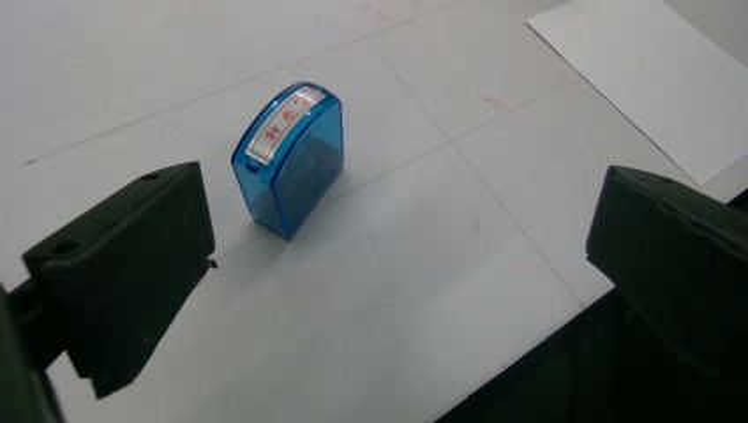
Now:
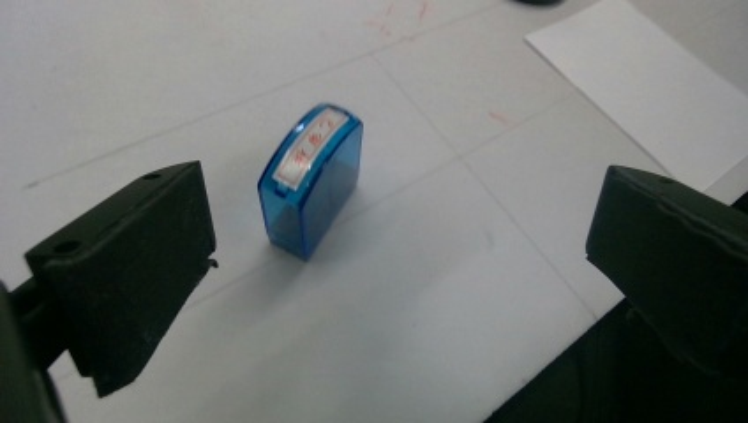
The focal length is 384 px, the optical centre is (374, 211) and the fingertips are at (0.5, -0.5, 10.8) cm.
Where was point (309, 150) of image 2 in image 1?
[281, 126]
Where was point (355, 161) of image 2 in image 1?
[337, 141]
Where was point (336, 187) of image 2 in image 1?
[317, 167]
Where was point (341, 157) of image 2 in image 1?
[318, 135]
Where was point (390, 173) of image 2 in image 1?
[378, 156]
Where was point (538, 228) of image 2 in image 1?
[528, 214]
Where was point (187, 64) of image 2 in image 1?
[184, 47]
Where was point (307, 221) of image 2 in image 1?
[283, 198]
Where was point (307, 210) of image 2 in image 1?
[282, 187]
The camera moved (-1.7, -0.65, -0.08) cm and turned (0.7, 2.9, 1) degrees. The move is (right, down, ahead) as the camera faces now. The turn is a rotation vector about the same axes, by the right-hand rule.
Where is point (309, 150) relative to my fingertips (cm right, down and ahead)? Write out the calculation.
In image 1: (281, 126)
Lens distortion: small
Without the rotation = (281, 126) rotated by (-0.7, -2.9, -1) degrees = (259, 132)
Parallax in x = 259 - 309 = -50 px
Pixels from centre = 259 - 374 = -115 px
Depth = (focal length * move right - pixels from centre * move ahead) / parallax = (384 * (-1.7) - (-115) * (-0.08)) / (-50) = (-652.8 - 9.2) / (-50) = -662 / (-50) = 13.2 cm
Right of the camera = (x - centre x) * depth / focal length = (309 - 374) * 13.2 / 384 = -2.2 cm
Down from the camera = (y - centre y) * depth / focal length = (150 - 211) * 13.2 / 384 = -2.1 cm
Offset = (right, down, depth) - fingertips = (-2.2, -2.1, 13.2) - (0.5, -0.5, 10.8) = (-2.7, -1.6, 2.4) cm
Between the fingers? no
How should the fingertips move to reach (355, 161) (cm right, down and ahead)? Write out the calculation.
In image 1: (337, 141)
Lens distortion: small
Without the rotation = (337, 141) rotated by (-0.7, -2.9, -1) degrees = (316, 146)
Parallax in x = 316 - 355 = -39 px
Pixels from centre = 316 - 374 = -58 px
Depth = (focal length * move right - pixels from centre * move ahead) / parallax = (384 * (-1.7) - (-58) * (-0.08)) / (-39) = (-652.8 - 4.64) / (-39) = -657.44 / (-39) = 16.9 cm
Right of the camera = (x - centre x) * depth / focal length = (355 - 374) * 16.9 / 384 = -0.8 cm
Down from the camera = (y - centre y) * depth / focal length = (161 - 211) * 16.9 / 384 = -2.2 cm
Offset = (right, down, depth) - fingertips = (-0.8, -2.2, 16.9) - (0.5, -0.5, 10.8) = (-1.3, -1.7, 6.1) cm
Between the fingers? no
